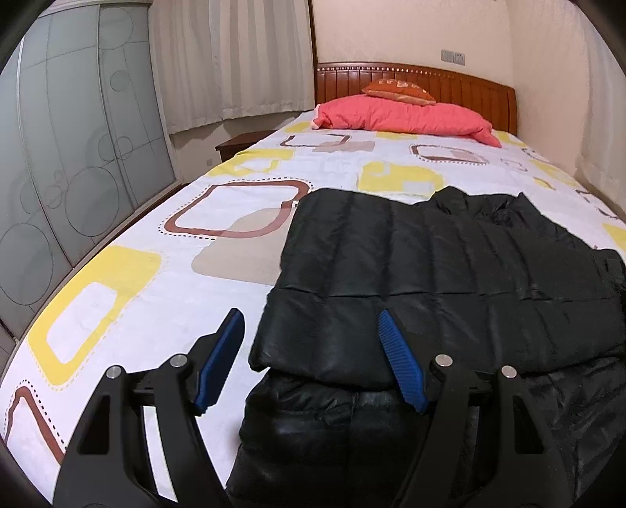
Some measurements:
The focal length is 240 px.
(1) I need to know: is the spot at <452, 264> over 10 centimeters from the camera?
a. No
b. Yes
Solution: b
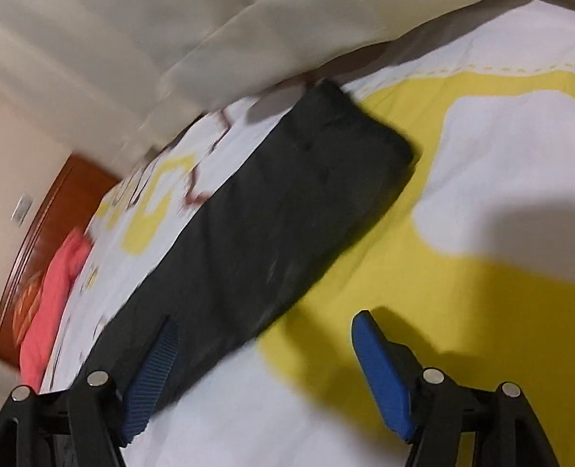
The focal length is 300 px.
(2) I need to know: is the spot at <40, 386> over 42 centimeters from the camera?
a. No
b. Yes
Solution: b
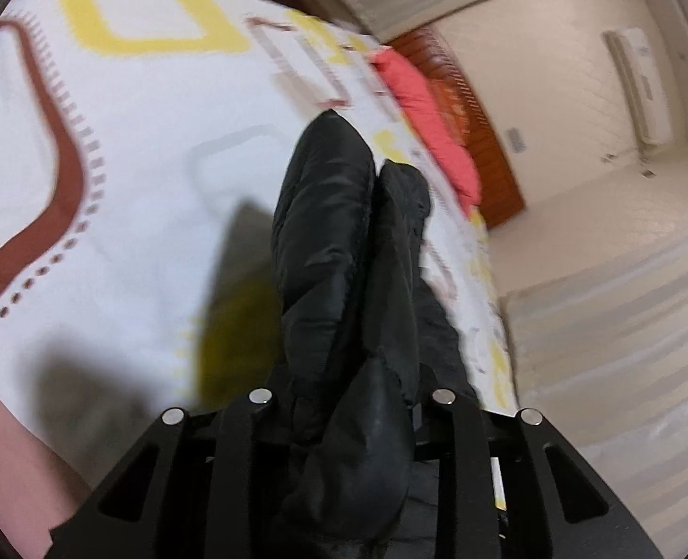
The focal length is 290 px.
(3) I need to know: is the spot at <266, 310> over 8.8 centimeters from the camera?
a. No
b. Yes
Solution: b
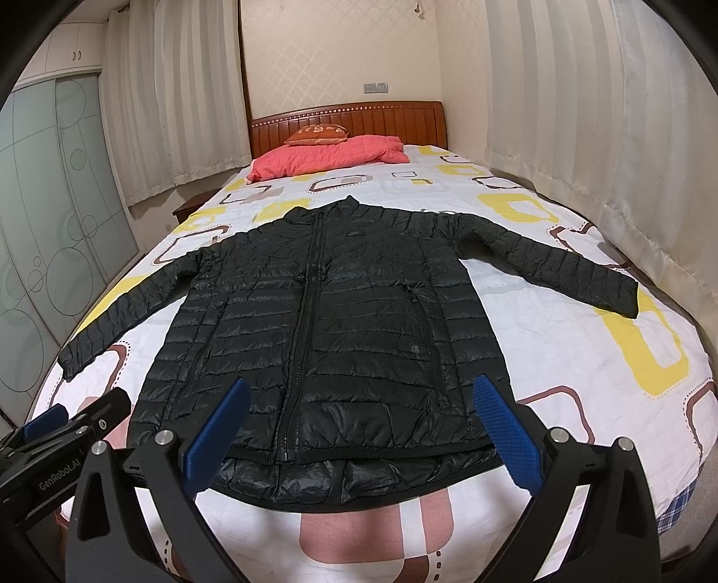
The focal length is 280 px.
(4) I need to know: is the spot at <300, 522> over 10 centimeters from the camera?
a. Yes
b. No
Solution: a
